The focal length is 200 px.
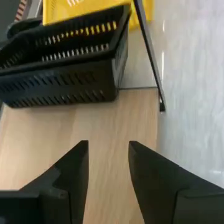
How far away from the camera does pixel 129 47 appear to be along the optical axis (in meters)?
0.273

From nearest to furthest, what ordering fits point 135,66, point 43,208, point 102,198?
1. point 43,208
2. point 102,198
3. point 135,66

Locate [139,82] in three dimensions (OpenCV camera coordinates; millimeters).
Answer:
(33, -35, 250)

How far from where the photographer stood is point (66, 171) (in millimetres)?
68

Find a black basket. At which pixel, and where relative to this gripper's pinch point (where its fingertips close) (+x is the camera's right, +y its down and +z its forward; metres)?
(58,68), offset (-0.045, -0.058, 0.061)

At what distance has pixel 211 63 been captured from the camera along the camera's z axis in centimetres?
23.1

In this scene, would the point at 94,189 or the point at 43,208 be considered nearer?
the point at 43,208

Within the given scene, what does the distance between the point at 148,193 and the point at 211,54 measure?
0.205 meters

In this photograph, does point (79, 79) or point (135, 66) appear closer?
point (79, 79)

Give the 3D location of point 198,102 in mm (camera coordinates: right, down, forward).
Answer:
(89, -9, 221)

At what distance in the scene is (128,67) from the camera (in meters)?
0.263

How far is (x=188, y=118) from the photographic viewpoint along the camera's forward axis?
0.716ft

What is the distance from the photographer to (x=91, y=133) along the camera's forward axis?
19.8 cm

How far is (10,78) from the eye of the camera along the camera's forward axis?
7.57 inches

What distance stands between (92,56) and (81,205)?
4.62 inches

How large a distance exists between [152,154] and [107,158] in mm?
102

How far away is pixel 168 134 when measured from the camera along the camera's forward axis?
21.9cm

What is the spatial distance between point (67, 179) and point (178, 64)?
21.5 cm
